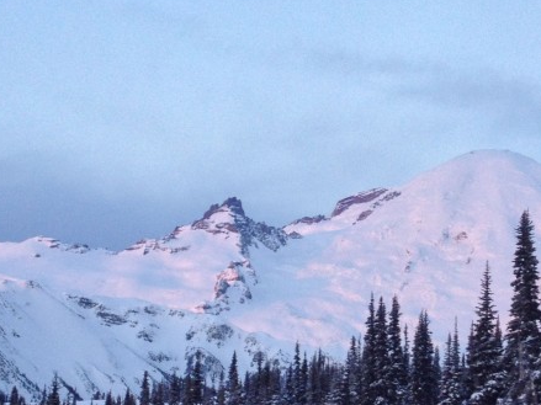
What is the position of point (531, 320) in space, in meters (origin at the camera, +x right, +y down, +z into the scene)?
(14.86, 6.73, 42.45)

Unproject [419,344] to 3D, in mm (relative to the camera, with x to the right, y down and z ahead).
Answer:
(14577, 13752, 73416)

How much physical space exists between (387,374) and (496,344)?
16.2 meters

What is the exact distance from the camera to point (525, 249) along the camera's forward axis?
46.1 metres

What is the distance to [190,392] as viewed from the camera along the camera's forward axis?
249 ft

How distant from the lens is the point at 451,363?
216 ft

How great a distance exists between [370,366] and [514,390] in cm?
2265

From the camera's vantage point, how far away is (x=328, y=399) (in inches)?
2620

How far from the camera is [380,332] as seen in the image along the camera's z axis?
223ft

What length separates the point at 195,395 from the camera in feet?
254

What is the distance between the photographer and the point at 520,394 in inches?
1667

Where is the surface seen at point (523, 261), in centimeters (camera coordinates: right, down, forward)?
(1545, 364, 4554)

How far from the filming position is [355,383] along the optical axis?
66400 millimetres

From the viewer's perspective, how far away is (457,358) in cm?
6657
